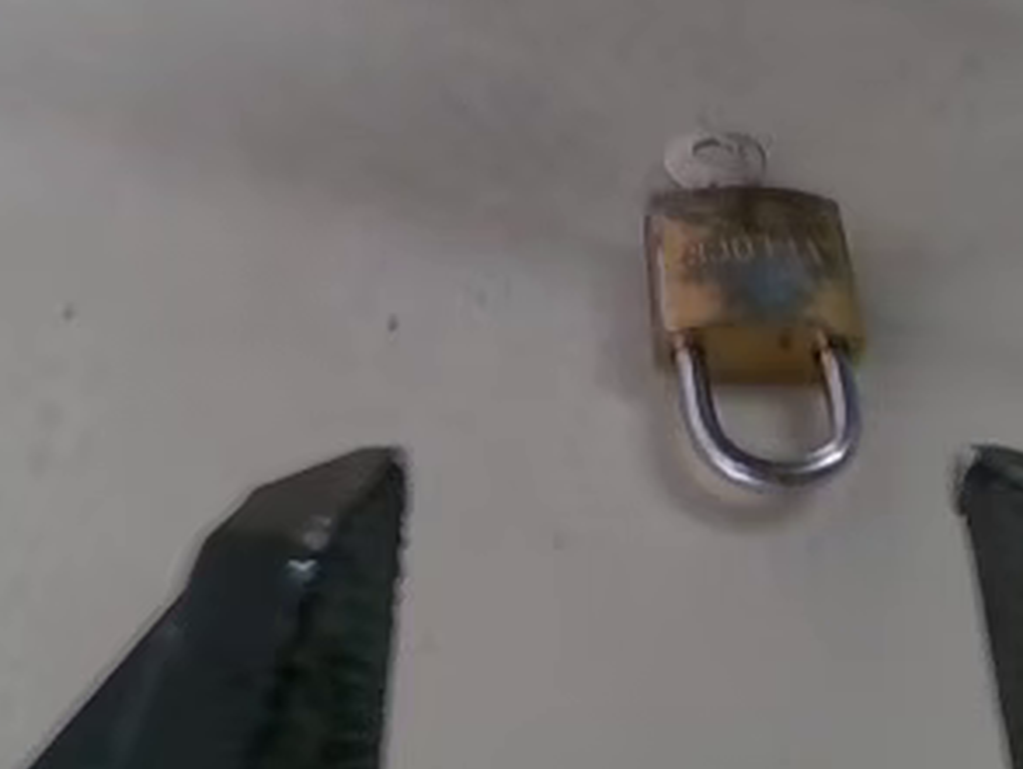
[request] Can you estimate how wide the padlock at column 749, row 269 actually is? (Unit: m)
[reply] 0.024 m.
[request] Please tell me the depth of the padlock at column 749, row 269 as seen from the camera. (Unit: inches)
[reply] 6.3 in.
